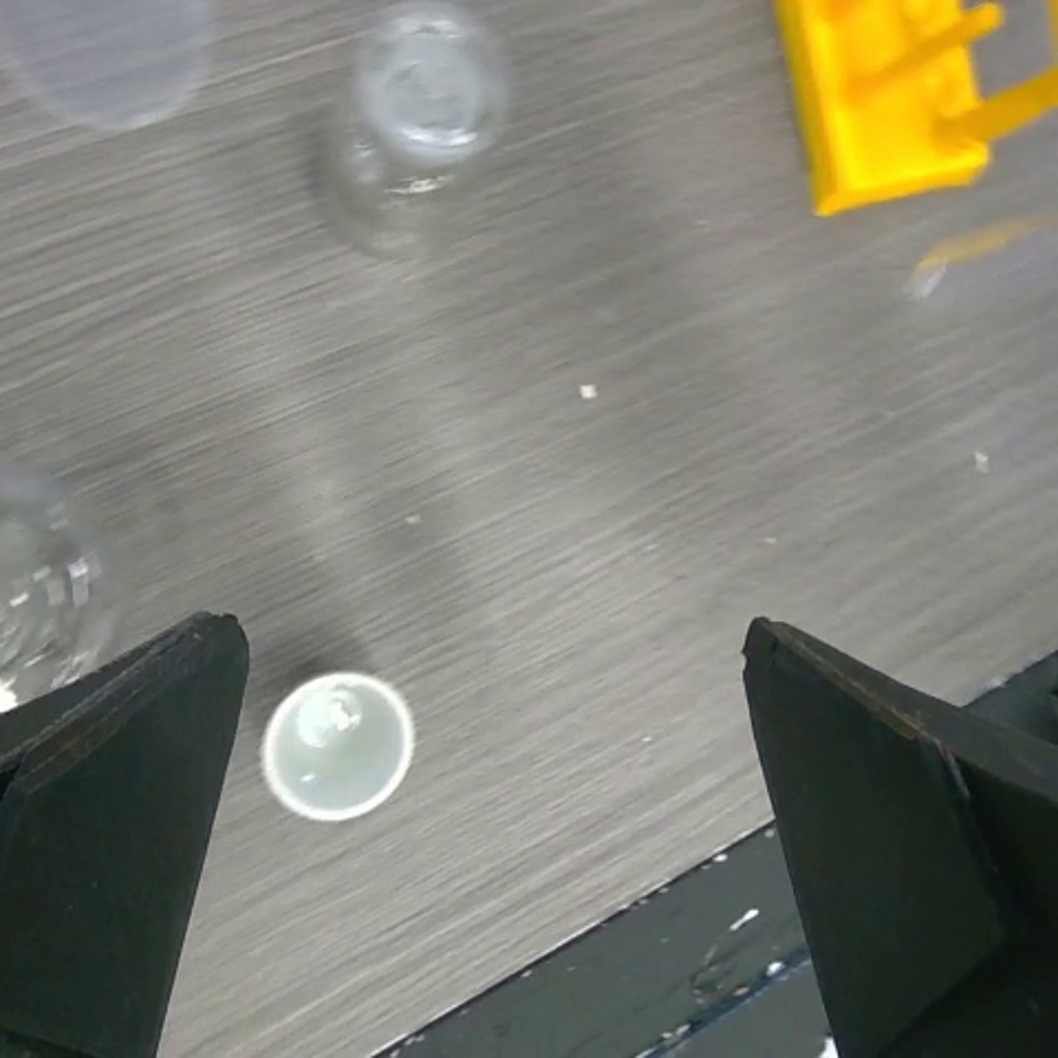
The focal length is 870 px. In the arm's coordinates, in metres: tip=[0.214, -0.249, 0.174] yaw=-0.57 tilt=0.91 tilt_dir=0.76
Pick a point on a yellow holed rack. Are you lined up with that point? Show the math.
Yellow holed rack: pixel (895, 115)
Where the gripper would land if lowered straight down: (366, 585)
Error right in the picture ≈ 0.203 m
Error up in the picture ≈ 0.181 m
Picture right, in the arm's axes = (cos(yaw), sin(yaw)) = (cos(-0.57), sin(-0.57)) = (0.842, -0.540)
Picture up, in the arm's axes = (-sin(yaw), cos(yaw)) = (0.540, 0.842)
Move = error right × picture right + error up × picture up = 0.203 × (0.842, -0.540) + 0.181 × (0.540, 0.842) = (0.269, 0.043) m
Goal = tip + move = (0.214, -0.249) + (0.269, 0.043) = (0.483, -0.206) m
Distance to move = √(0.269² + 0.043²) = 0.272 m
Lined up (within 0.02 m)? 0.272 ≥ 0.02, so no
